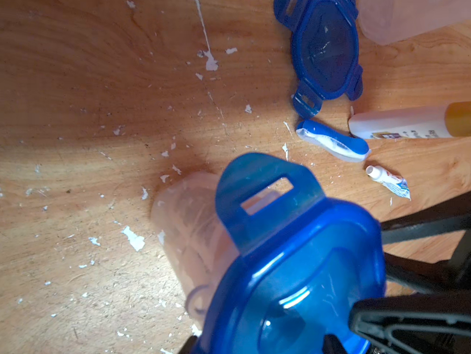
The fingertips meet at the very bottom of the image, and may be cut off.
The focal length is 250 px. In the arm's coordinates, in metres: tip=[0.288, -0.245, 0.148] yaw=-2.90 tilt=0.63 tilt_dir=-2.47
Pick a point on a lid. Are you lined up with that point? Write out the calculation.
Lid: at (321, 19)
Spot straight below the gripper: (176, 243)
Offset right in the picture ≈ 0.140 m
Offset up in the picture ≈ 0.179 m
Picture right, in the arm's axes = (cos(yaw), sin(yaw)) = (cos(-2.90), sin(-2.90)) = (-0.971, -0.239)
Picture up, in the arm's axes = (-sin(yaw), cos(yaw)) = (0.239, -0.971)
Move = offset right × picture right + offset up × picture up = 0.140 × (-0.971, -0.239) + 0.179 × (0.239, -0.971) = (-0.093, -0.207) m
Goal = tip + move = (0.288, -0.245) + (-0.093, -0.207) = (0.195, -0.452) m
Length of the move = √((-0.093)² + (-0.207)²) = 0.227 m
Lined up (within 0.02 m)? 0.227 ≥ 0.02, so no
